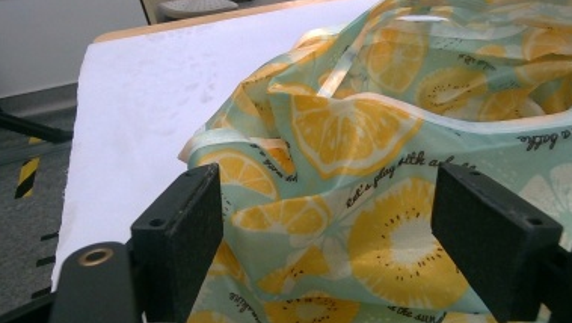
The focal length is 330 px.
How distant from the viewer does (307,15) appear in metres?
0.457

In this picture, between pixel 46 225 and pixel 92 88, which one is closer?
pixel 92 88

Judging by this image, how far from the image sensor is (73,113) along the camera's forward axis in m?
1.313

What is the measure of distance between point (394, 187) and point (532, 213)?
0.049 metres

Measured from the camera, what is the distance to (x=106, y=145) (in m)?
0.284

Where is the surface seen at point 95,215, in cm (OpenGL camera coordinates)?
(-13.3, -3.8, -23.2)

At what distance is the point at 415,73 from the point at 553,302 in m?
0.174

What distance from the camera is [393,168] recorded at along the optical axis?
0.372 ft

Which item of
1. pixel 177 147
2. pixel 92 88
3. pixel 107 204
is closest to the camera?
pixel 107 204

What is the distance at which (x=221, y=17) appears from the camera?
48.6cm

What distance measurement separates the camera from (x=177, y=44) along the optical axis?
411 mm

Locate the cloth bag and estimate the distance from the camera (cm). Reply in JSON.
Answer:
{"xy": [396, 159], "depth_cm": 11.3}

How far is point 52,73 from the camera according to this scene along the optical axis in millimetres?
1312

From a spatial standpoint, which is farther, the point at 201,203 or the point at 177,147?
the point at 177,147

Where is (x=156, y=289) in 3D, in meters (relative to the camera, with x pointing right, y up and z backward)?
(-0.026, -0.026, -0.066)

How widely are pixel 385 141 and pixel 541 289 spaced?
2.41 inches

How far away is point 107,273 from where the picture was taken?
5.8 centimetres

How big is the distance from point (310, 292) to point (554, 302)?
91mm
